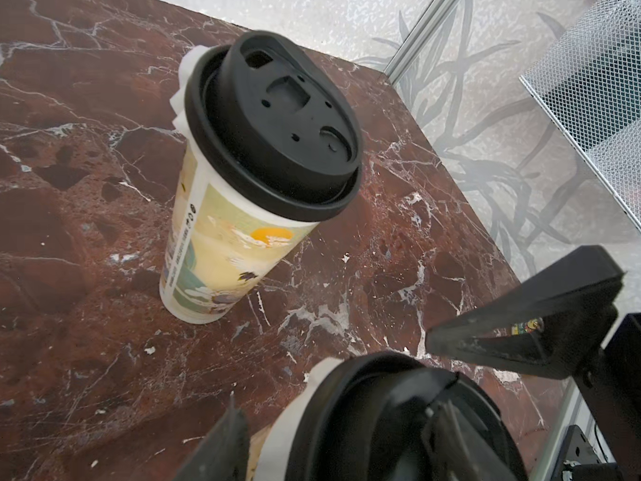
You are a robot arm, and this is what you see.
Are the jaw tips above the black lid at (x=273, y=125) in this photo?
No.

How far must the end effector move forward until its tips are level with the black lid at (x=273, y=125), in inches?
Looks like 2.8 in.

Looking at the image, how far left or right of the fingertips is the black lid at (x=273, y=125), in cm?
Maybe 2.6 cm left.

